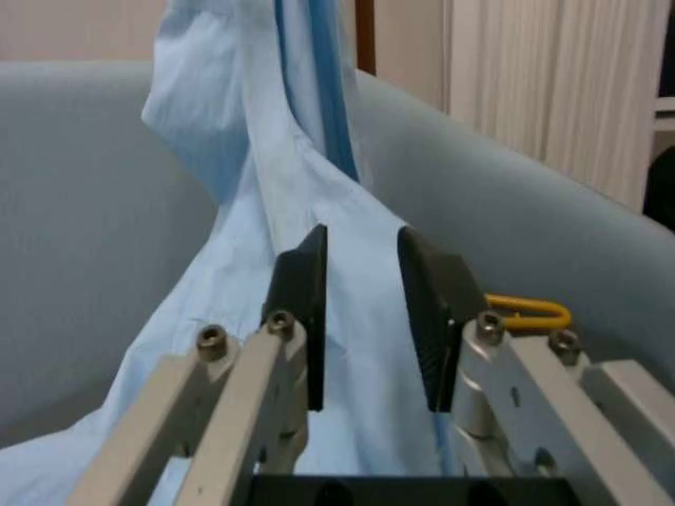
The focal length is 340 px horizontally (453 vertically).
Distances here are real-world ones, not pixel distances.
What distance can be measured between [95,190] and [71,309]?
0.138 metres

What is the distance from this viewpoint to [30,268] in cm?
46.7

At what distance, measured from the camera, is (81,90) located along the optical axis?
481 millimetres

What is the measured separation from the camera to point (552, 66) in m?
0.786

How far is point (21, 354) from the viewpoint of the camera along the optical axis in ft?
1.562

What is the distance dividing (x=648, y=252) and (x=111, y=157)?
0.683 metres

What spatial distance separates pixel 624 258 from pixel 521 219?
4.27 inches

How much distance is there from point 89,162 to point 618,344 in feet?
2.319

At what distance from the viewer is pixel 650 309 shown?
355mm

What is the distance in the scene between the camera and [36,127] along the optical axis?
45.3 cm

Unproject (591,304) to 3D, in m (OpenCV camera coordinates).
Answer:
(0.298, 0.042, 0.393)

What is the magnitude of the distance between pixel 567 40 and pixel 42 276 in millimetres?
1042

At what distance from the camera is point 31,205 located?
1.507ft

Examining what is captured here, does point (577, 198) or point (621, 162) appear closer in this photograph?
point (577, 198)

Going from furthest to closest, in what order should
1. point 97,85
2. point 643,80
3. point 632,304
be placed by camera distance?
point 643,80, point 97,85, point 632,304

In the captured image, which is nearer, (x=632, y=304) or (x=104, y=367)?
(x=632, y=304)

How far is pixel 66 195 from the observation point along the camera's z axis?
1.581ft

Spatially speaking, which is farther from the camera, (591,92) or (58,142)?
(591,92)

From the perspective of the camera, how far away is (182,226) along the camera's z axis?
0.585 meters

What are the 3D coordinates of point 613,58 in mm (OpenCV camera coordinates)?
(580, -307, 705)

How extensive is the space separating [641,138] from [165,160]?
926 mm

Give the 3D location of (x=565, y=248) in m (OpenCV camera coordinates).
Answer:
(0.274, -0.006, 0.403)

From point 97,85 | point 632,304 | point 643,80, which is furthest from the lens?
point 643,80
